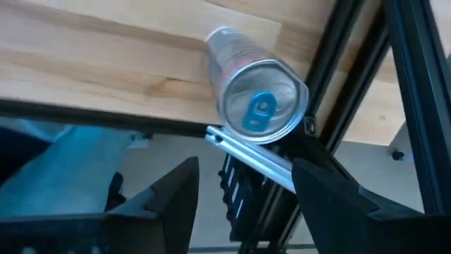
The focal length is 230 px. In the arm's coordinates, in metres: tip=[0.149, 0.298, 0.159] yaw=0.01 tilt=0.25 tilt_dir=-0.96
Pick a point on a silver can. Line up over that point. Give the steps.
Silver can: pixel (261, 92)
Spot straight below the gripper: (239, 128)
Error right in the picture ≈ 0.012 m
Error up in the picture ≈ 0.021 m
Picture right, in the arm's axes = (cos(yaw), sin(yaw)) = (cos(0.01), sin(0.01)) = (1.000, 0.010)
Picture up, in the arm's axes = (-sin(yaw), cos(yaw)) = (-0.010, 1.000)
Move = error right × picture right + error up × picture up = 0.012 × (1.000, 0.010) + 0.021 × (-0.010, 1.000) = (0.012, 0.021) m
Goal = tip + move = (0.149, 0.298) + (0.012, 0.021) = (0.161, 0.319) m
Length of the move = √(0.012² + 0.021²) = 0.024 m
Lined up before moving (within 0.02 m)? 0.024 ≥ 0.02, so no
